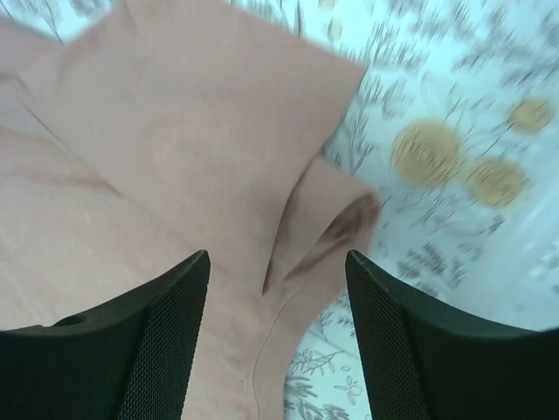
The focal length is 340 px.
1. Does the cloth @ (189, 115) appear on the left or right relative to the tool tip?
left
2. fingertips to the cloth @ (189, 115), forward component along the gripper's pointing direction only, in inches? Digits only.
5
